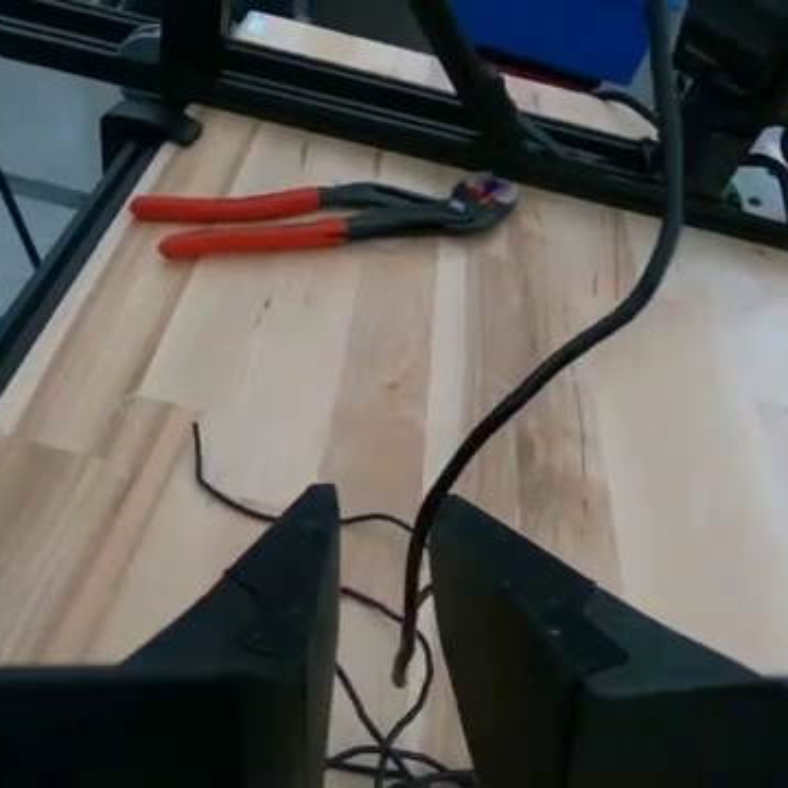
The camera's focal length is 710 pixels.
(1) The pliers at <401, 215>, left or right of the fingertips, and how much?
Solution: right: 37 millimeters
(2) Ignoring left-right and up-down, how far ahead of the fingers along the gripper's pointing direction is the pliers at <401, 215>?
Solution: ~338 millimeters
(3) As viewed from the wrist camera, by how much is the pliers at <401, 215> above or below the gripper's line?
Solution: up: 9 millimeters
